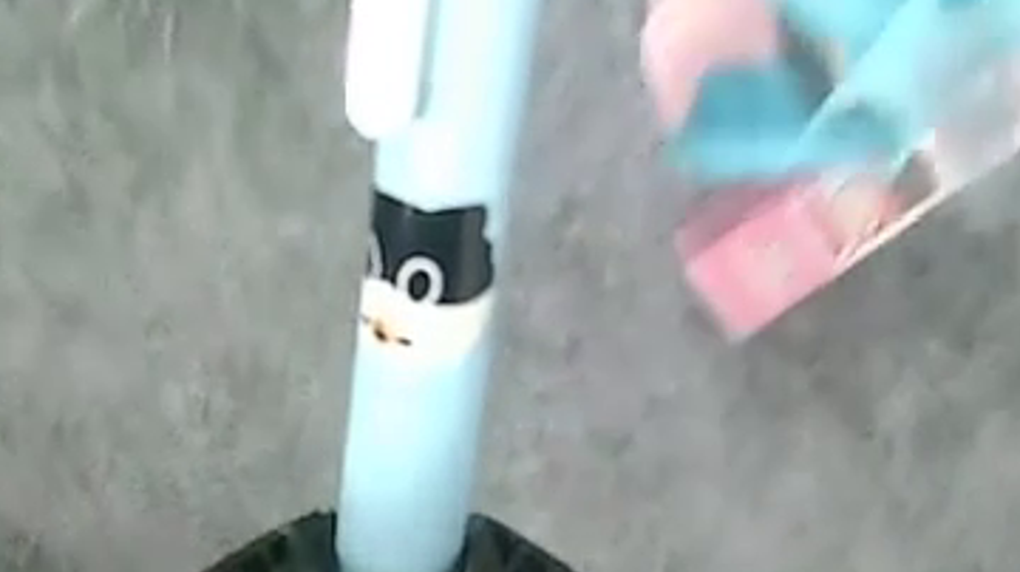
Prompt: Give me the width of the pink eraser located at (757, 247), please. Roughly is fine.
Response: 2 cm

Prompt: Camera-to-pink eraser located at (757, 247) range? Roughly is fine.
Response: 19 cm

